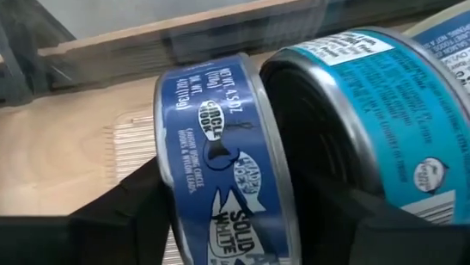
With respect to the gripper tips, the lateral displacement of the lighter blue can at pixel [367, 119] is 1.5in to the right.
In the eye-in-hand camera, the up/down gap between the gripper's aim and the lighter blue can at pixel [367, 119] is 1.1in up.
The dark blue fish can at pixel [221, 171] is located 1.5in from the end effector's fingertips.
